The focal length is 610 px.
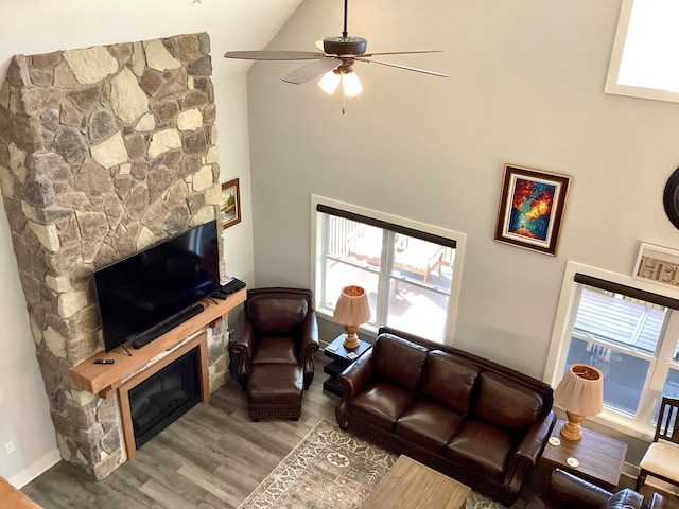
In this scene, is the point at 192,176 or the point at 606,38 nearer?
the point at 606,38

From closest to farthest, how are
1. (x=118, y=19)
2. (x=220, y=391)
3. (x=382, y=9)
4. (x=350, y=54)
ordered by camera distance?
1. (x=350, y=54)
2. (x=118, y=19)
3. (x=382, y=9)
4. (x=220, y=391)

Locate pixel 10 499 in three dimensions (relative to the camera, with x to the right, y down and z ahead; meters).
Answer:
(-2.25, 1.68, 4.16)

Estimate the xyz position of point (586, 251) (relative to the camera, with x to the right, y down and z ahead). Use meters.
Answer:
(2.06, -0.02, 5.07)

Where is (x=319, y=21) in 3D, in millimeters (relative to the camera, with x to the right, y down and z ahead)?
(-186, -2204, 5758)

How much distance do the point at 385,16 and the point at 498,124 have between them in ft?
4.58

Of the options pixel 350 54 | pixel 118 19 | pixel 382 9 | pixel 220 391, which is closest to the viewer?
pixel 350 54

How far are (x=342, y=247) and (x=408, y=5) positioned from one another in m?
2.65

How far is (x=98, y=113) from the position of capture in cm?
462

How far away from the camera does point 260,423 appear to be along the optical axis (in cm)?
613

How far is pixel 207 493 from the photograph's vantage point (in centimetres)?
536

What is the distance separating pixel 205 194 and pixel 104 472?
2697 millimetres

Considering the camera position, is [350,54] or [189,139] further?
[189,139]

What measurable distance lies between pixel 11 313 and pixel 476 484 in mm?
4151

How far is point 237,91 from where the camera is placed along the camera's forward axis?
642 cm

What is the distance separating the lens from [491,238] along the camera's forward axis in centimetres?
552

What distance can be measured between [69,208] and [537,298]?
398 cm

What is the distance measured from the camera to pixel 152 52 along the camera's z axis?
489 cm

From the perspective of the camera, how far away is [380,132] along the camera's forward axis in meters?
5.82

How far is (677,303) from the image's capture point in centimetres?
474

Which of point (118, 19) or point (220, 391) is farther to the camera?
point (220, 391)

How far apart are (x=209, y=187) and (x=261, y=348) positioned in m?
1.83

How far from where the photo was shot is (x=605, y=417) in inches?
217
